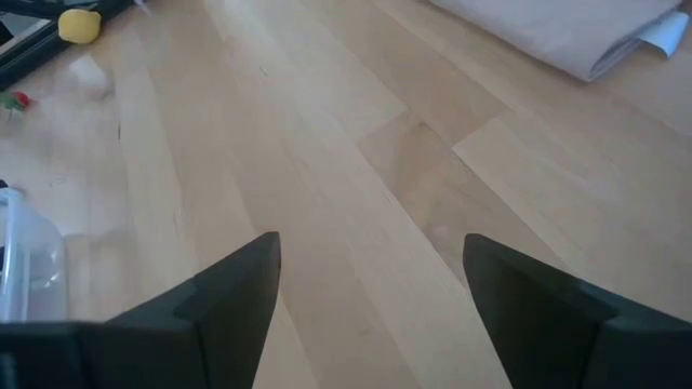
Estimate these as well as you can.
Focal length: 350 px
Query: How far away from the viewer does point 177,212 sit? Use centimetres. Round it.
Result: Approx. 29 cm.
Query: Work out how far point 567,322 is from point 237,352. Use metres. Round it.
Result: Approx. 0.07 m.
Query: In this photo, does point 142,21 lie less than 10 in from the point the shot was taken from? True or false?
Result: False.
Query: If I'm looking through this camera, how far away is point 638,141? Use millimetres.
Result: Approx. 191 mm.
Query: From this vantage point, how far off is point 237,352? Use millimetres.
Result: Approx. 72 mm.
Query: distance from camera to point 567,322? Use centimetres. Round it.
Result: Approx. 7 cm.
